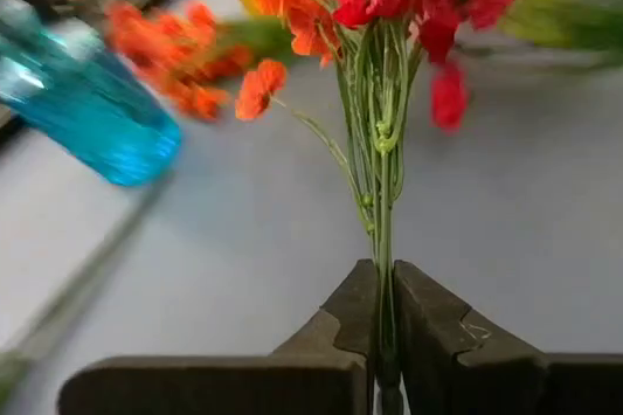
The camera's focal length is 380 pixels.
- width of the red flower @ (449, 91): 16 mm
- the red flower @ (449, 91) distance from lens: 175 mm
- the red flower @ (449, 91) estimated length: 31 mm
